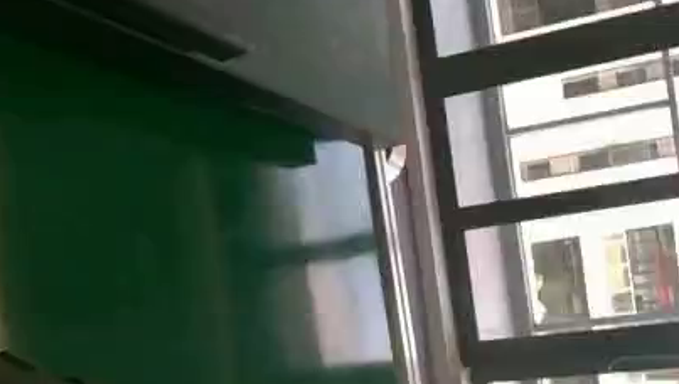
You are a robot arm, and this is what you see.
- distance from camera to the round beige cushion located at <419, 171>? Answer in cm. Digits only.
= Not visible
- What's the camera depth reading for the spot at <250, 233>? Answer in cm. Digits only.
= 57.6
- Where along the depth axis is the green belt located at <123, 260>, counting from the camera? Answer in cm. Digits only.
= 44.1
